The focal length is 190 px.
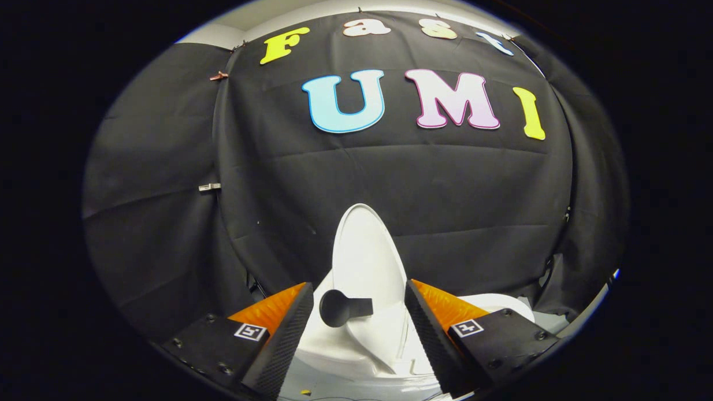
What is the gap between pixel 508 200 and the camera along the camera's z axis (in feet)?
2.063

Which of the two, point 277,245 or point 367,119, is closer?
point 367,119

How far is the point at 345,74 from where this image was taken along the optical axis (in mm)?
610

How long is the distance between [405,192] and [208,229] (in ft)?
2.935

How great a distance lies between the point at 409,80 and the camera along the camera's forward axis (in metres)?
0.587

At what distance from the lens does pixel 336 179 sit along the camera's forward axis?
709 millimetres

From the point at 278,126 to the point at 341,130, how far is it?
10.61 inches

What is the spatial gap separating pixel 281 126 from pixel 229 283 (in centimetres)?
93.6

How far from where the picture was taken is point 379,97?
0.623 meters

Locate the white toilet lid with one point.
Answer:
[366,255]

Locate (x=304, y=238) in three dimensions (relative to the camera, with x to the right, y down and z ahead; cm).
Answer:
(-22.3, 18.4, 77.7)

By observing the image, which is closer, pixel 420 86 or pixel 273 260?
pixel 420 86

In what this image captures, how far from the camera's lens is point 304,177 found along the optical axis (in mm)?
712

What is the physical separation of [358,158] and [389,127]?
176 millimetres

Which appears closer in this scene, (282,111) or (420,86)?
(420,86)

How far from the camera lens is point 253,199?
0.764 metres

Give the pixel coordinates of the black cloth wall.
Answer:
[389,185]

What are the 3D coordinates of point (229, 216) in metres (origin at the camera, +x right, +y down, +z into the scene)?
(-0.602, 0.080, 0.752)

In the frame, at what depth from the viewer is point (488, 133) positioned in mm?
585
